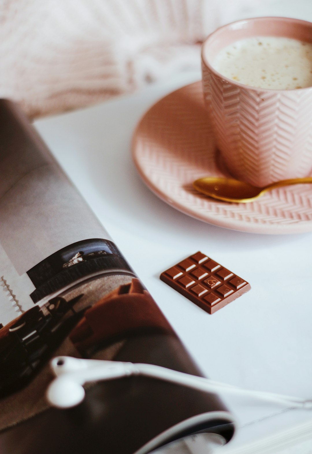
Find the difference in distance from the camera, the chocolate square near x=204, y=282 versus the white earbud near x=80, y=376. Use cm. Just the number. 6.8
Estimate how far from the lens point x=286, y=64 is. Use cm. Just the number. 39.5
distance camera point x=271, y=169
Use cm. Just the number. 38.4
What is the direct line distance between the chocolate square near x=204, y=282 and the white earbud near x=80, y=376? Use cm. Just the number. 9.4
